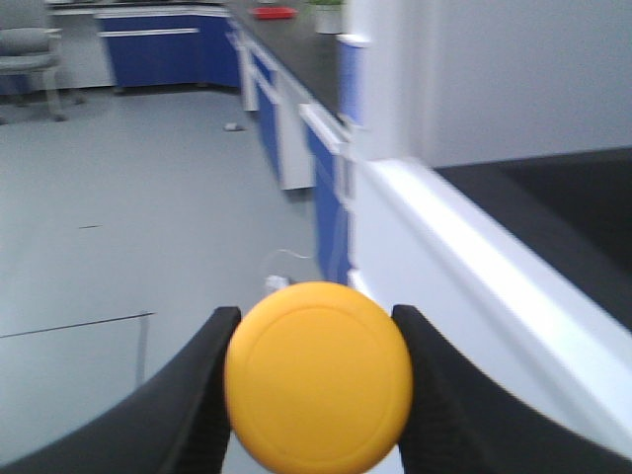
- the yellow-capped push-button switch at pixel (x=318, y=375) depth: 95 mm
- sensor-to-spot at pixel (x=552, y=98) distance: 760 mm
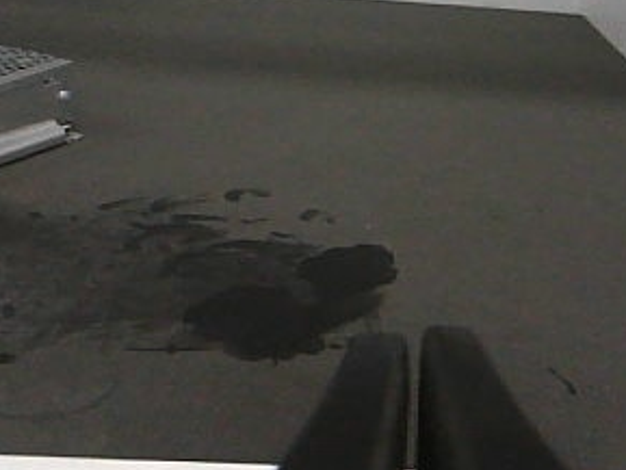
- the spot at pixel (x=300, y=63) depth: 737 mm
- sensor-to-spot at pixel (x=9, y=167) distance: 522 mm
